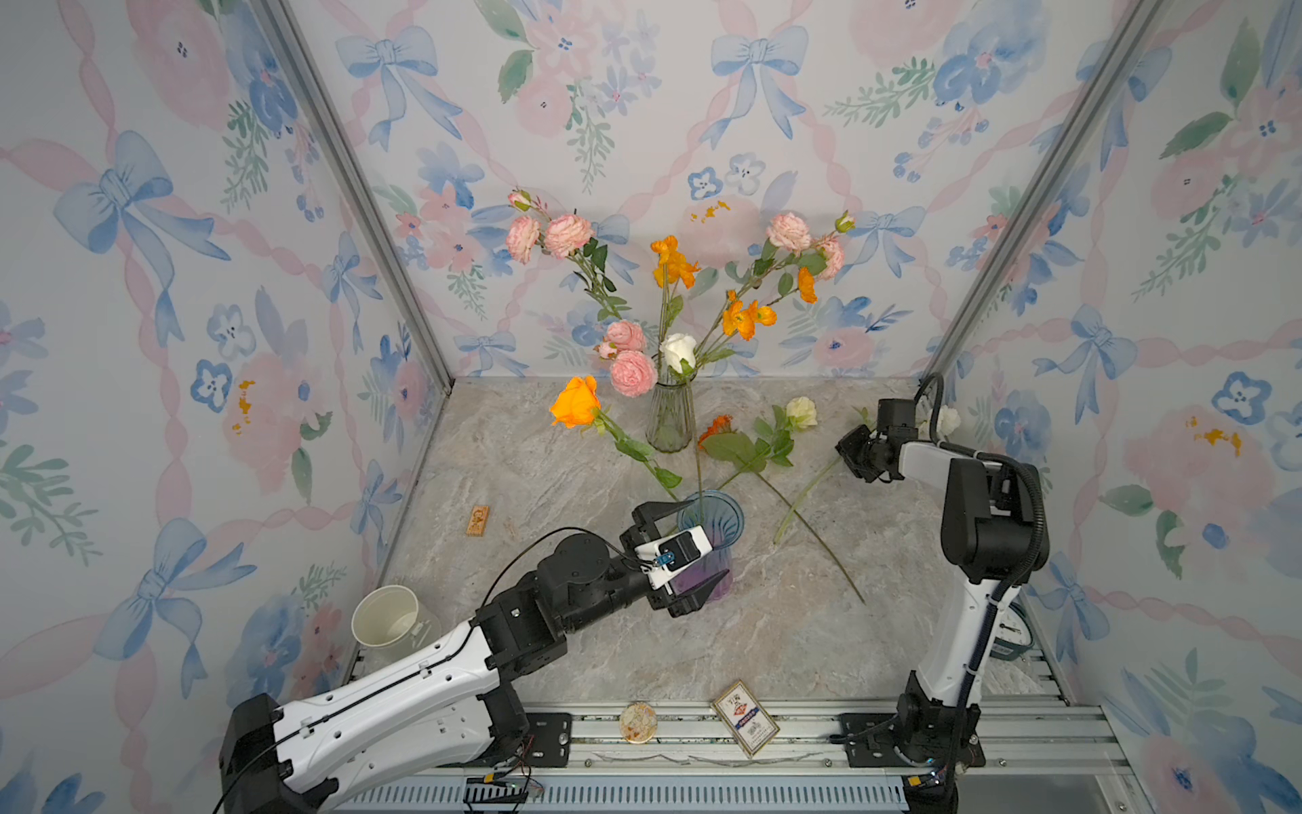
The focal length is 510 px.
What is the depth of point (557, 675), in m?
0.819
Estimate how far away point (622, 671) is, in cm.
82.3
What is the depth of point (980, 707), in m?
0.651
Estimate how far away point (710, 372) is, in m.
1.260
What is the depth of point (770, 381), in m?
1.245
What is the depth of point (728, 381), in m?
1.242
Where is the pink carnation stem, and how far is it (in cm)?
(632, 374), 77.6 cm
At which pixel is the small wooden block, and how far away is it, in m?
(479, 521), 0.979 m
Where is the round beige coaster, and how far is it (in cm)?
(638, 722), 77.5 cm
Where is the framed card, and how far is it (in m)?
(742, 713), 0.768 m
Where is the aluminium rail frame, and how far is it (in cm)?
(822, 757), 74.6 cm
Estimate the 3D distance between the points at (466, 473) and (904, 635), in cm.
88.7
